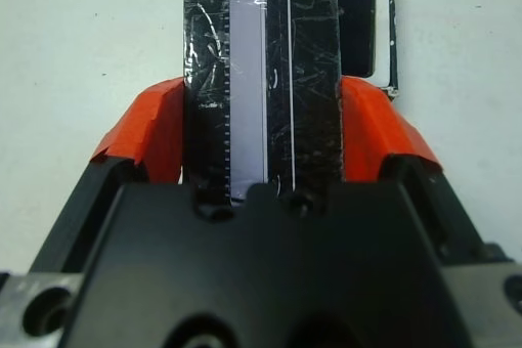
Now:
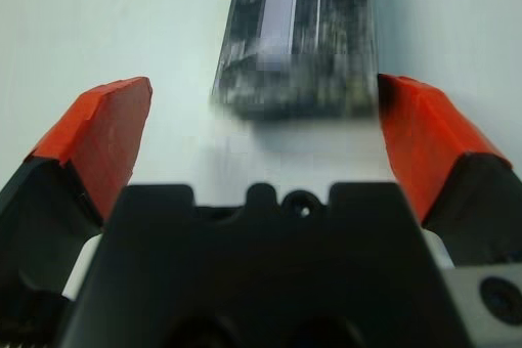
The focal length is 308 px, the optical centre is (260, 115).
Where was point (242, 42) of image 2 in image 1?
moved
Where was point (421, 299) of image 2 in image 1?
on the gripper
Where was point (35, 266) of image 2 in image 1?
on the gripper
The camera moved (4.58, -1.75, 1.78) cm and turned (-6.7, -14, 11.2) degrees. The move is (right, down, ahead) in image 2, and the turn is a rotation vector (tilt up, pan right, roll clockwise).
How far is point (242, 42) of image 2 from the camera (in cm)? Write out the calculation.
In image 1: it moved, so can't triangulate
Depth ≈ 13.9 cm
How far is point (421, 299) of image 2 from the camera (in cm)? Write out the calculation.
In image 1: it moves with the camera, so can't triangulate
Depth ≈ 4.3 cm
